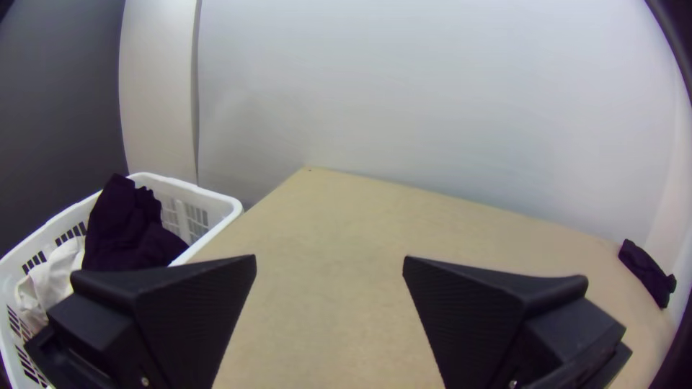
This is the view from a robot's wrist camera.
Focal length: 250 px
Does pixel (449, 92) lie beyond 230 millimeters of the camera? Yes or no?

yes

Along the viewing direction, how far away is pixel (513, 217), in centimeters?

47.2

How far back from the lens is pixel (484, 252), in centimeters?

35.2

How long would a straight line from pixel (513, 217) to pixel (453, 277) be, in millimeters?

569

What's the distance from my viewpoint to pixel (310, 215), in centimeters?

41.8

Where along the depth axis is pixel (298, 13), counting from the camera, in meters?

0.461

